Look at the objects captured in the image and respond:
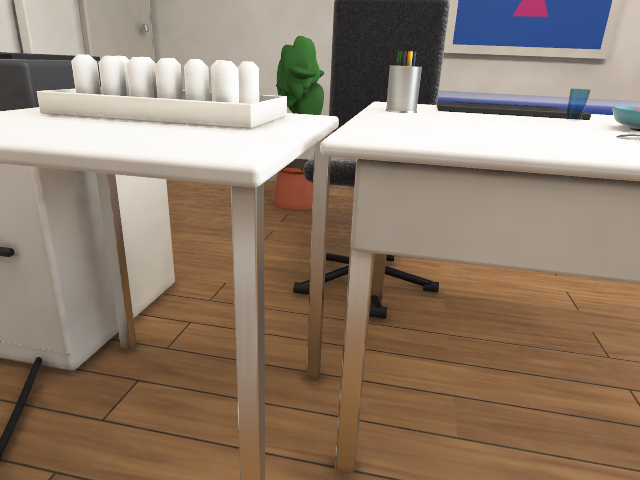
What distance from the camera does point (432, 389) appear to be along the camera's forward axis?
1311 millimetres

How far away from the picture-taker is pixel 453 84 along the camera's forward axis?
2990mm

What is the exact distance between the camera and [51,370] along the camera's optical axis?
132.1 cm

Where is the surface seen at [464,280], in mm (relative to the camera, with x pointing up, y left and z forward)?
(-177, -632, 1991)

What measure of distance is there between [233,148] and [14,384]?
1.083m

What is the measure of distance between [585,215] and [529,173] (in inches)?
4.35

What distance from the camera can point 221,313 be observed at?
165.3 cm

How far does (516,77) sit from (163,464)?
291.0 cm

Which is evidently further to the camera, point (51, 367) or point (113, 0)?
point (113, 0)

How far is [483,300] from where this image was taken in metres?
1.826

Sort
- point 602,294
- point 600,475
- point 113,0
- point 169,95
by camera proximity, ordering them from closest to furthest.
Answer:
point 169,95 < point 600,475 < point 602,294 < point 113,0

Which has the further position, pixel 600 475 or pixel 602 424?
pixel 602 424

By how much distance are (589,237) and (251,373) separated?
57.3cm

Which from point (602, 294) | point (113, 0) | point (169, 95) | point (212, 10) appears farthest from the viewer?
point (212, 10)

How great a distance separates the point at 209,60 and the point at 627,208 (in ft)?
10.210

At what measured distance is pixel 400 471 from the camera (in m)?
1.042

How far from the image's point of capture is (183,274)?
1934mm

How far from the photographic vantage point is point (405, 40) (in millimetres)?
1736

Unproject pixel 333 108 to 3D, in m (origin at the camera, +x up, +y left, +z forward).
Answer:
(0.544, -0.056, 1.883)

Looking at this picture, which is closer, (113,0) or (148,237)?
(148,237)

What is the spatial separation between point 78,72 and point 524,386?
1.392 metres

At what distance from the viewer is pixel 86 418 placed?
45.42 inches

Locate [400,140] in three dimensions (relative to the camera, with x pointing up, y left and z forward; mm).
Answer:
(167, -135, 764)
